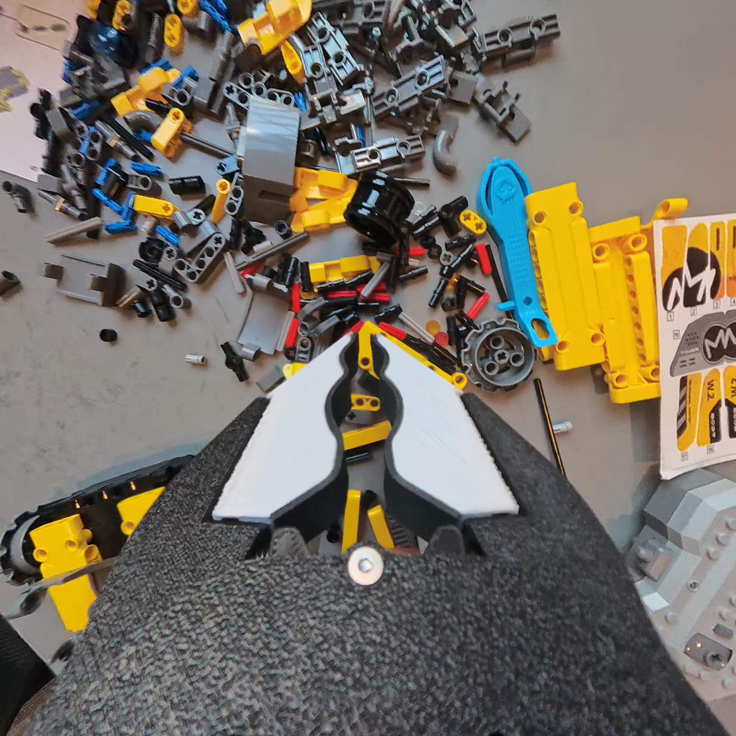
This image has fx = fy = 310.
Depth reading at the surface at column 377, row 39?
Around 15.5 centimeters.
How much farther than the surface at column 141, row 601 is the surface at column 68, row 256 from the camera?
Around 12.5 centimeters.
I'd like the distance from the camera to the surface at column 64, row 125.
Around 16.6 centimeters.
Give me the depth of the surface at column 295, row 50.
Around 15.8 centimeters.
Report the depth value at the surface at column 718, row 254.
Around 15.4 centimeters.
